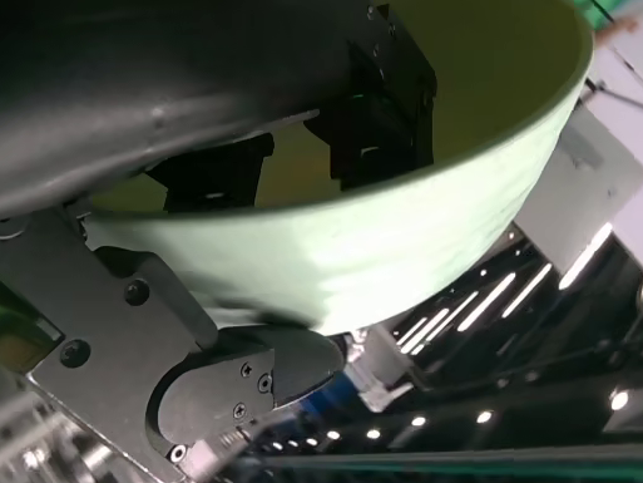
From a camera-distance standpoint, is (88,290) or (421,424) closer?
(88,290)

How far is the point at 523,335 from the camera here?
17.507 feet

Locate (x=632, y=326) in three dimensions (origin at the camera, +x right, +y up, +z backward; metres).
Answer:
(2.728, -0.752, -4.097)

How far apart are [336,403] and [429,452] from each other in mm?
1446

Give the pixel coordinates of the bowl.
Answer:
(366, 245)

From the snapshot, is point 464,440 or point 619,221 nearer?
point 619,221

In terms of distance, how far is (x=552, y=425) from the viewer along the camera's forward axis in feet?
13.214

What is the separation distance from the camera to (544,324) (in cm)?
521.6

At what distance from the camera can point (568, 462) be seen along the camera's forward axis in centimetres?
324.6

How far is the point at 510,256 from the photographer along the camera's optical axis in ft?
17.997

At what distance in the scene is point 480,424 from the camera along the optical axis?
476.1cm

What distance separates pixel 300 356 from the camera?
0.387 feet

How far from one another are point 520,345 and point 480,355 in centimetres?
46.4

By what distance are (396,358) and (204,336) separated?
572.0 centimetres

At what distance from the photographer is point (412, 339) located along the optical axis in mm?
5630

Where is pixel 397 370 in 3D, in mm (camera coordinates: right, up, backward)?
(874, -1465, -5574)

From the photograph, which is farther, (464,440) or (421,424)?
(421,424)

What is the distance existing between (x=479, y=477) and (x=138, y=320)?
4.695m
